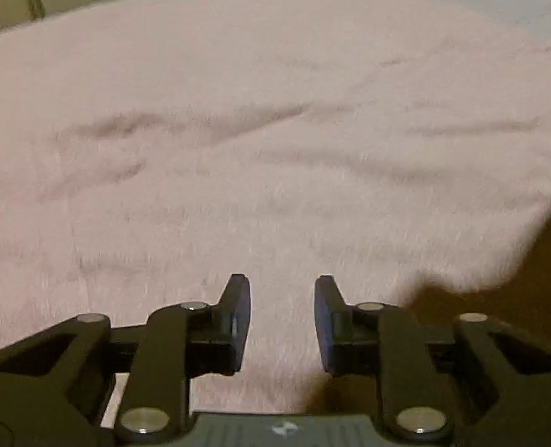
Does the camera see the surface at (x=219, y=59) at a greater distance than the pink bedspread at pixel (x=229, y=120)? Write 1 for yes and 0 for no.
1
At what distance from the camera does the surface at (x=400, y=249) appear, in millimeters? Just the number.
266
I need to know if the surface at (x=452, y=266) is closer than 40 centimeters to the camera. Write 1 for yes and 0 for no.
1
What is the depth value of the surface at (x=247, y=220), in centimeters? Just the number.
30
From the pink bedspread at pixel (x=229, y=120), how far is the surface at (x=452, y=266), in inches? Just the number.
9
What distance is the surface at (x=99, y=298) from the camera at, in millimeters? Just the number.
261
